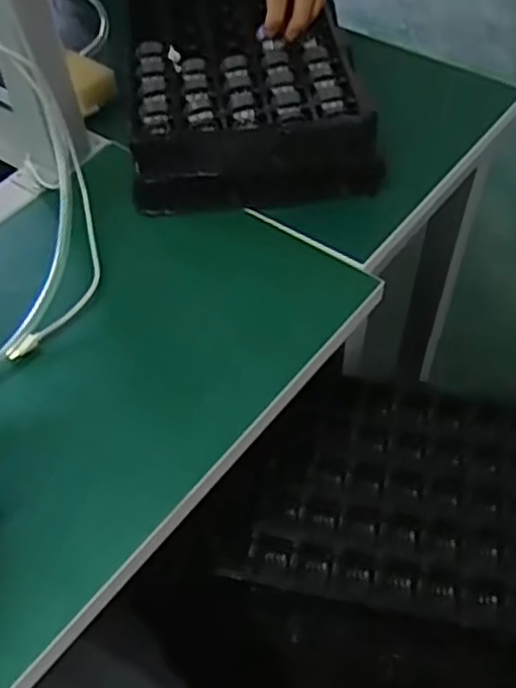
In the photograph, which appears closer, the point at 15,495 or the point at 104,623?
the point at 15,495

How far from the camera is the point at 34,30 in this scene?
0.565 m

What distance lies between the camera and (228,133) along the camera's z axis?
23.21 inches

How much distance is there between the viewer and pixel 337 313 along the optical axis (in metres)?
0.537

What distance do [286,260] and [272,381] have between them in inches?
4.79

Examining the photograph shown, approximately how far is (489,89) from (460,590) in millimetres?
479

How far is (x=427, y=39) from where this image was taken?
84.76 inches

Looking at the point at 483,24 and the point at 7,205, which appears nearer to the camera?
the point at 7,205

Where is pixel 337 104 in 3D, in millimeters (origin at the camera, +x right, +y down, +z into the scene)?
(68, -204, 619)

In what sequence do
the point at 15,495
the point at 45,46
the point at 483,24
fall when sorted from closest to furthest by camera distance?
the point at 15,495 → the point at 45,46 → the point at 483,24

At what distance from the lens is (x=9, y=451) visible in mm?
467

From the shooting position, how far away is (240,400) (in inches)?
19.46

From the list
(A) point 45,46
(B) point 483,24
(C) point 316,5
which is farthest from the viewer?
(B) point 483,24

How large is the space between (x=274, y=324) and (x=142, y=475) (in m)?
0.153

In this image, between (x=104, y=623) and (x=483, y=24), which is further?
(x=483, y=24)

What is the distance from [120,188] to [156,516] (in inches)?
12.43

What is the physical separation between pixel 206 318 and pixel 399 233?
0.589ft

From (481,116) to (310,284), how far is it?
0.860 ft

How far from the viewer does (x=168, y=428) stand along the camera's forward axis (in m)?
0.486

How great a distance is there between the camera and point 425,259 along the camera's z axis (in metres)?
0.864

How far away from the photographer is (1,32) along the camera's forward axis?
0.543 metres

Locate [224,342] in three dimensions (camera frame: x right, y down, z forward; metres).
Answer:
(-0.025, -0.001, 0.528)

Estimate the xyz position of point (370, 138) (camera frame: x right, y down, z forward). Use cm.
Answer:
(9.4, -17.1, 60.1)
